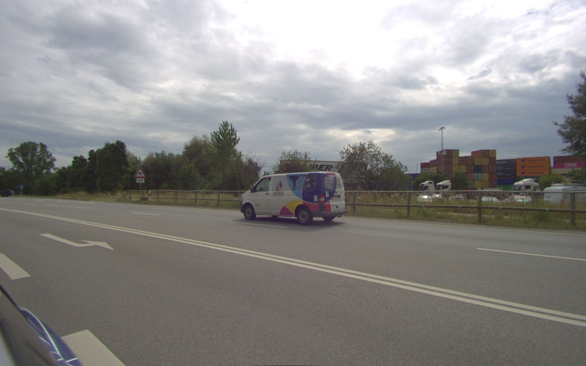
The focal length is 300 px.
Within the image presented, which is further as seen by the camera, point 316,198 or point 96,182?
point 96,182

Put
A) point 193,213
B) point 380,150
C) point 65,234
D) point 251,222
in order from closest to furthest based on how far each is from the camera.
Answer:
point 65,234
point 251,222
point 193,213
point 380,150

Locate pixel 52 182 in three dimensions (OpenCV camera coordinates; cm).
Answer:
(-5521, 11, 7119)

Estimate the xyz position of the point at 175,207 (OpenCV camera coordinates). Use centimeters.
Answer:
(-834, 183, 2249)

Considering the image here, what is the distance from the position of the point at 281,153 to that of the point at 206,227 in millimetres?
17097

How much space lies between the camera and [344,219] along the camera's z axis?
1017cm

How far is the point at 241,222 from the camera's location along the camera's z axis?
12778 mm

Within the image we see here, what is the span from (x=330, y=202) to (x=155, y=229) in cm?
630

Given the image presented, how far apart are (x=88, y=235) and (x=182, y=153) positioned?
47.0m

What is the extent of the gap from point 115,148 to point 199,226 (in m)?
41.5

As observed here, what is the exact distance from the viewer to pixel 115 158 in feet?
151

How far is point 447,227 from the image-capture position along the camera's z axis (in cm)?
1009

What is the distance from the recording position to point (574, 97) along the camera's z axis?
94.0 ft

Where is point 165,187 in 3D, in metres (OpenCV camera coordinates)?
(-19.92, 0.84, 49.31)

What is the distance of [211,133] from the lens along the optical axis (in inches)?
1433

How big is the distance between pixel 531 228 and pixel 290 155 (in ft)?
65.1

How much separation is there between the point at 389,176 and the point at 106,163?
41.4 meters

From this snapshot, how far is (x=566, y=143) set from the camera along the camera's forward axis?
89.3ft

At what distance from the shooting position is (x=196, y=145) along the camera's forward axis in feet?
176

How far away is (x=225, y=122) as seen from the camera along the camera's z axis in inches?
1449

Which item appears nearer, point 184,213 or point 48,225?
point 48,225

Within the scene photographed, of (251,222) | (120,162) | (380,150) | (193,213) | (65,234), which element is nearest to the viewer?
(65,234)

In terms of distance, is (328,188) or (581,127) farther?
(581,127)
